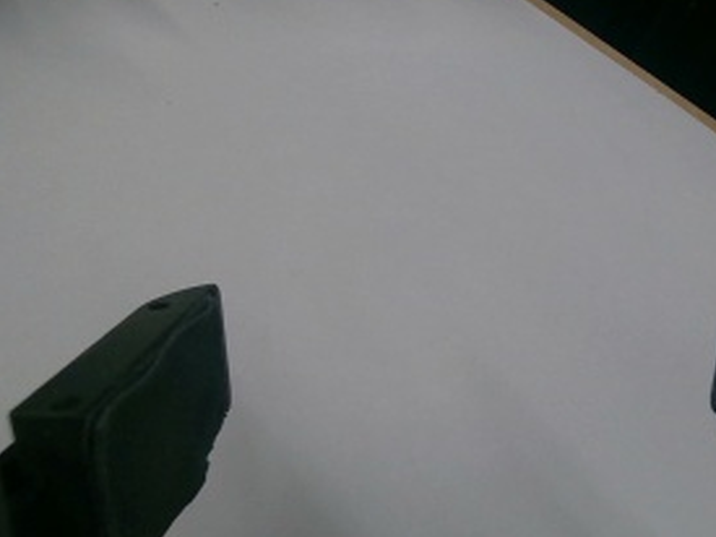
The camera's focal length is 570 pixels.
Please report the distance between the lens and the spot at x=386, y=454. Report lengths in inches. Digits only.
5.8

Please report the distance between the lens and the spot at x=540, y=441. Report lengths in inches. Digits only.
6.4

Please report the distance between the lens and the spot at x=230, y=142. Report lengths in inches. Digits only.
8.8

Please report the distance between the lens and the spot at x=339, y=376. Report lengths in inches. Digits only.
6.3

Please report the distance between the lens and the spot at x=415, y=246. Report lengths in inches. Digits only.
8.2

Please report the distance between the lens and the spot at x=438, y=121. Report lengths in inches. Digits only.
11.0

